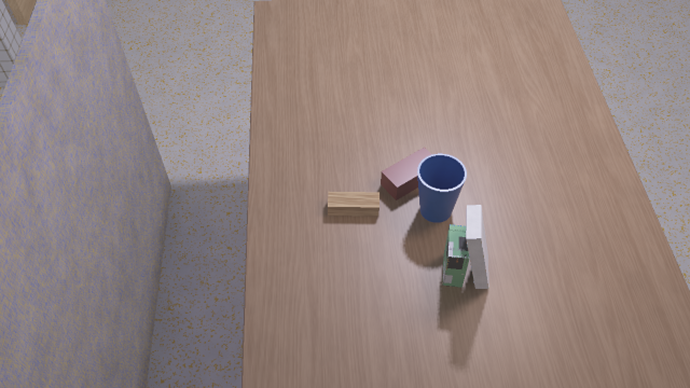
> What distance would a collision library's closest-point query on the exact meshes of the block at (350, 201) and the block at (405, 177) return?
0.024 metres
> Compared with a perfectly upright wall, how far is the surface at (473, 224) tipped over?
77°
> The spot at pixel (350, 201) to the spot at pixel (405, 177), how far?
0.102 metres
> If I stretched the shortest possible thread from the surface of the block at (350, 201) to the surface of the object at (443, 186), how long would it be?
0.066 metres
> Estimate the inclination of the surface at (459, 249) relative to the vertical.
90°
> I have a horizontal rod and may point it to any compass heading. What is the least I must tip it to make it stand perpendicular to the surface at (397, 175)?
90°
